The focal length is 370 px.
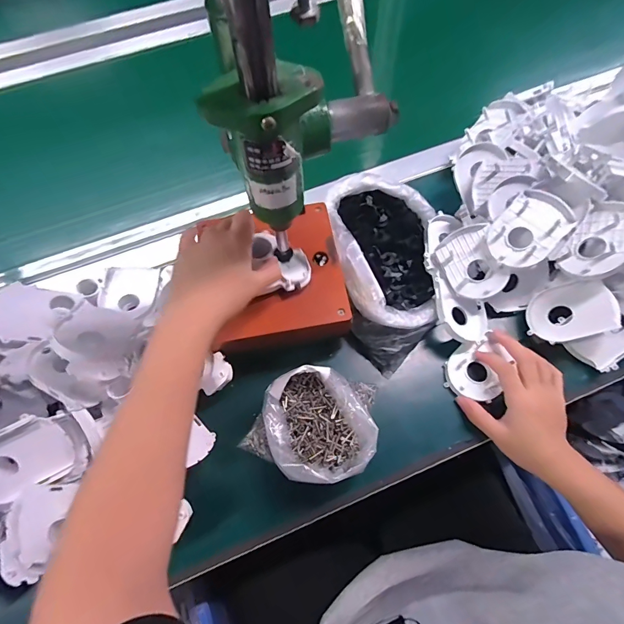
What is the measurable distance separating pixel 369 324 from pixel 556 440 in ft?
0.713

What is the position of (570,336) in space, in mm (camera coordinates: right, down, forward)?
(282, 28, 396)

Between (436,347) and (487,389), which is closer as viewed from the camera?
(487,389)

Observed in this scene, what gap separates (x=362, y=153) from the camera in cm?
113.2

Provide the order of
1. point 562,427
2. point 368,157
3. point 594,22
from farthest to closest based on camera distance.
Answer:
point 368,157 → point 594,22 → point 562,427

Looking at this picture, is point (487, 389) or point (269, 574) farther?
point (269, 574)

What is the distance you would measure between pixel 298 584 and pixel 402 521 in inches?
6.79

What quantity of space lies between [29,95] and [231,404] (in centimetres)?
102.3

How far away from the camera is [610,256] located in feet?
1.200

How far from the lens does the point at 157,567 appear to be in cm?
23.6

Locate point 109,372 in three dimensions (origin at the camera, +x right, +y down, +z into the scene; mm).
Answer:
(-184, 56, 334)

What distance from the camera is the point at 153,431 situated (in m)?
0.268

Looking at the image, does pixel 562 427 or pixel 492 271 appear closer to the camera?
pixel 562 427

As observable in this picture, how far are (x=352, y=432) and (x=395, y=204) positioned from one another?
0.967 feet

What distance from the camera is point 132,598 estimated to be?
0.709 feet

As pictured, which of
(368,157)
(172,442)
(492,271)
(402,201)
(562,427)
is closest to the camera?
(172,442)

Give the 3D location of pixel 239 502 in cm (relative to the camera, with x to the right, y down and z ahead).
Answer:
(-7.5, 20.0, 37.5)

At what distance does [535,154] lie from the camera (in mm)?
474

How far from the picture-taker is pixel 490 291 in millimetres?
405

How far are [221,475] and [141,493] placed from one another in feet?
0.470

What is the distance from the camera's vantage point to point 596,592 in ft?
0.757

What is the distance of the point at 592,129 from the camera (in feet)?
1.516

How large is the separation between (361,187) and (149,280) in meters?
0.286
